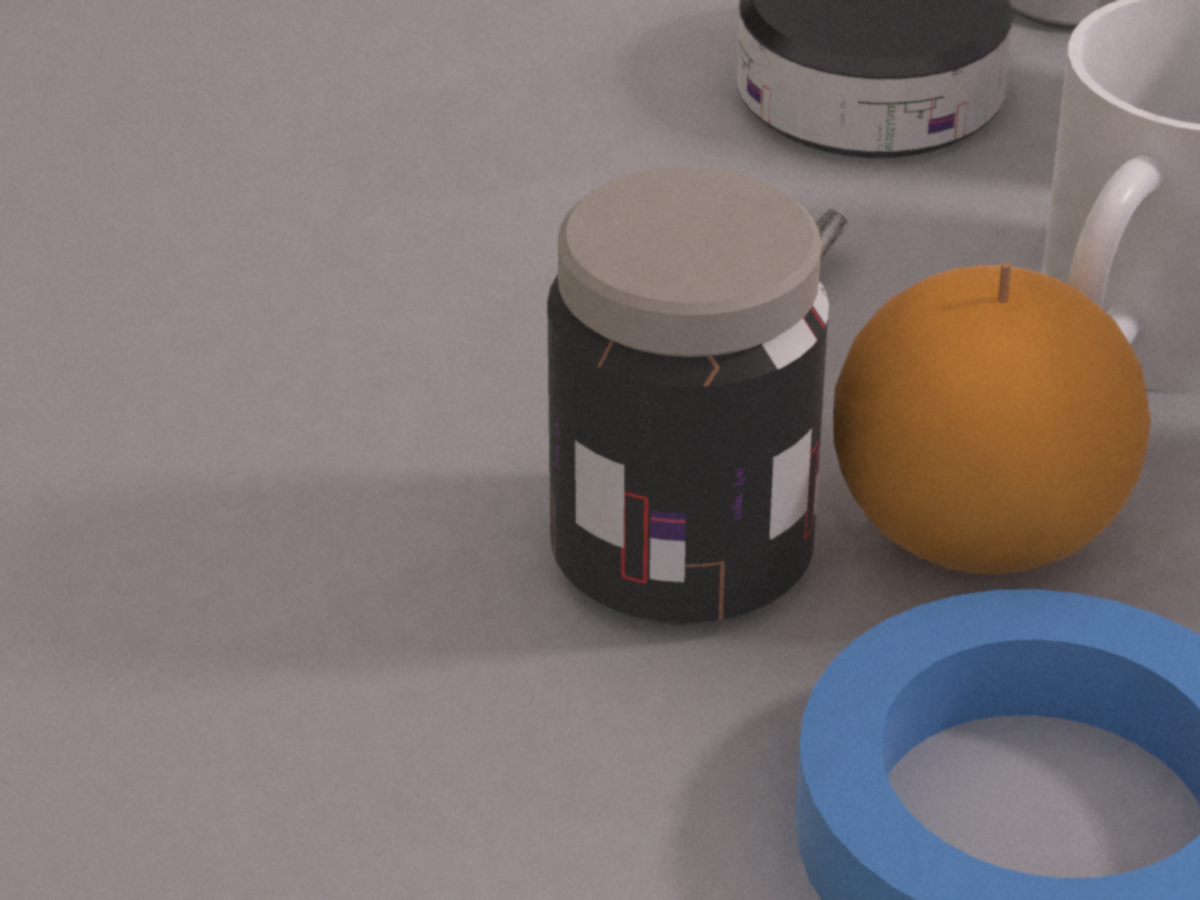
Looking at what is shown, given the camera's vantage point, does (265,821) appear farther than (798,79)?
No

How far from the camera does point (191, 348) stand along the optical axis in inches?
31.14

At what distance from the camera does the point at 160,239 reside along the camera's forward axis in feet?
2.74

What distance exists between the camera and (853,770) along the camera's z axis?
624 mm

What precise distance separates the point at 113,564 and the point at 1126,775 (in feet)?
0.84

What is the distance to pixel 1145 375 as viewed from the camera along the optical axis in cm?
77.4

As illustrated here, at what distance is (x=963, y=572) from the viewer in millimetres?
715

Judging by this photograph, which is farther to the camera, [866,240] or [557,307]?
[866,240]

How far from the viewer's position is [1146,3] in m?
0.78

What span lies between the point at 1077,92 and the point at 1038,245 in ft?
0.30

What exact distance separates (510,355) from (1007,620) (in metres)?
0.19

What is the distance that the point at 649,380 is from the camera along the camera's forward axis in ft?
2.12

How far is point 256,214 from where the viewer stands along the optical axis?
2.773 feet

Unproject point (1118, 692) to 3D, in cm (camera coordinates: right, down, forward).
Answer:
(12.1, 5.7, 66.0)

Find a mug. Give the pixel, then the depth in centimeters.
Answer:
(1134, 181), 72.4 centimeters

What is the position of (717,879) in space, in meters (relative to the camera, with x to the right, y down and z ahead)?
(0.026, 0.096, 0.631)

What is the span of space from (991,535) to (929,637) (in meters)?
0.04

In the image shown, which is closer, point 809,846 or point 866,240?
point 809,846
